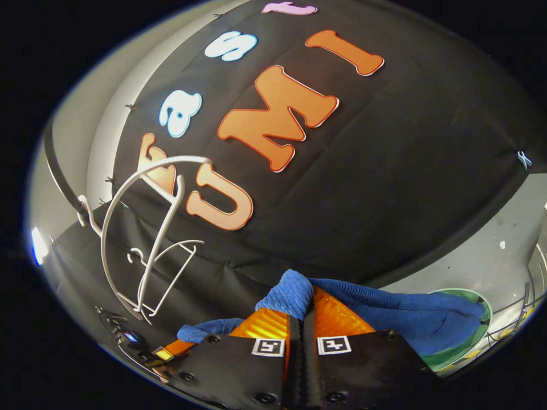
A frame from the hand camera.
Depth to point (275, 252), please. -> I'd estimate 80.0 centimeters.
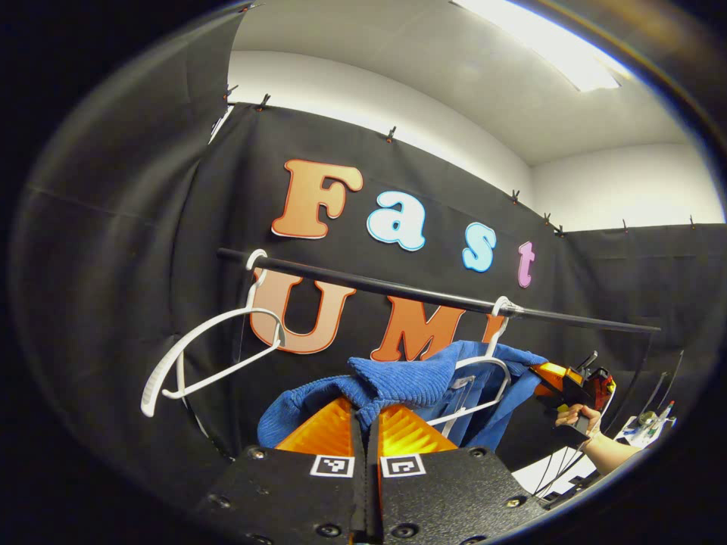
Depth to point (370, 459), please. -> I'd estimate 6.8 centimeters.
